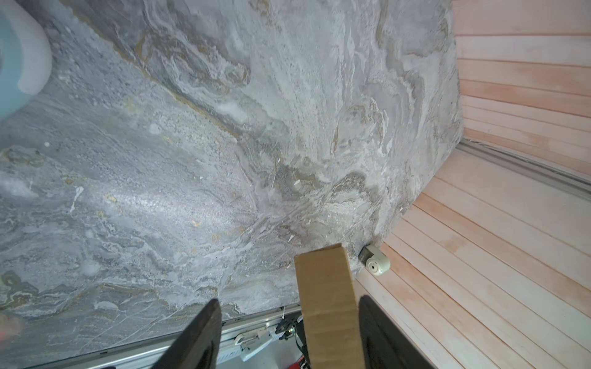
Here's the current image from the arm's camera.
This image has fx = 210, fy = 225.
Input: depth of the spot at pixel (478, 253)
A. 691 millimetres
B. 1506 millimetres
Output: A
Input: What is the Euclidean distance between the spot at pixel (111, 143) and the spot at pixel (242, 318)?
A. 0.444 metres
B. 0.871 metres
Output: A
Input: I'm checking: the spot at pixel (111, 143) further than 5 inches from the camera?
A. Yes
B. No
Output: A
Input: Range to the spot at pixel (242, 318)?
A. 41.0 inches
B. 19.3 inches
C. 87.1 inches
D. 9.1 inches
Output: B
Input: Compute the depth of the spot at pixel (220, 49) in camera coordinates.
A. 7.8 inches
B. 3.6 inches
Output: A
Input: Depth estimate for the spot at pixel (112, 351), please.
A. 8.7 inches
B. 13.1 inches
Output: B
